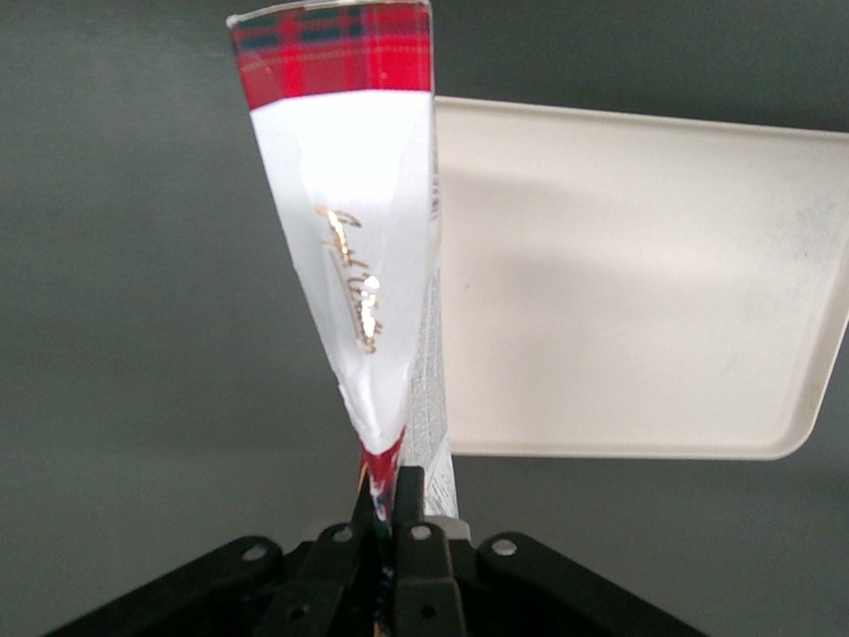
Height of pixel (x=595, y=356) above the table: 0 mm
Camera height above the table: 374 mm
